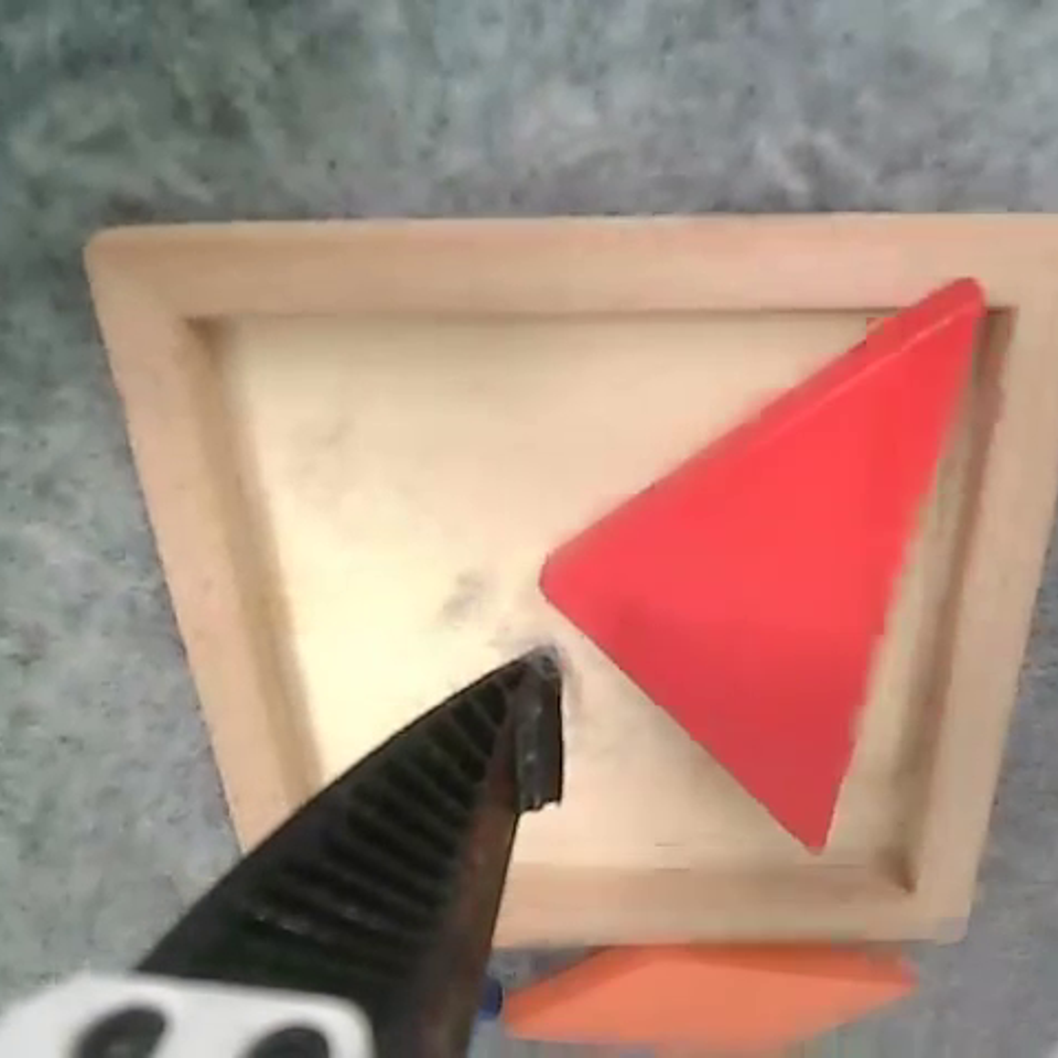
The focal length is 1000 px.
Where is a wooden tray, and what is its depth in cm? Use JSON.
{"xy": [378, 413], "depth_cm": 14.0}
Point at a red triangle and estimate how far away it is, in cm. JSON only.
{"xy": [735, 585], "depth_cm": 14.5}
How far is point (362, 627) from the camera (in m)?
0.155
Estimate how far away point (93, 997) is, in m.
0.073
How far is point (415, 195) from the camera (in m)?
0.127
